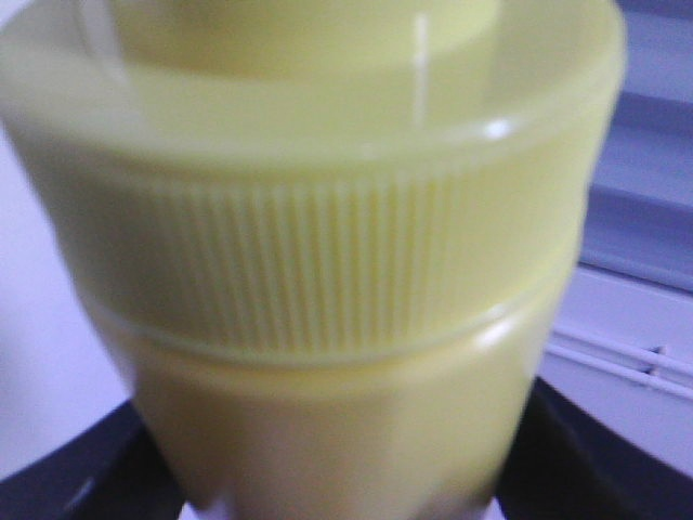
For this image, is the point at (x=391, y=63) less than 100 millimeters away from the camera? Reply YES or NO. YES.
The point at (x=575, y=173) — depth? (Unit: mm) About 210 millimeters.
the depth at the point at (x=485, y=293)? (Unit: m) About 0.071 meters.
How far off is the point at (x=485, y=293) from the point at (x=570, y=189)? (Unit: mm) About 156 millimeters.
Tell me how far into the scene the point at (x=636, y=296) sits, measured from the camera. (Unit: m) About 0.948 meters.
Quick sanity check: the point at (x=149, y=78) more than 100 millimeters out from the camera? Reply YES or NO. NO.
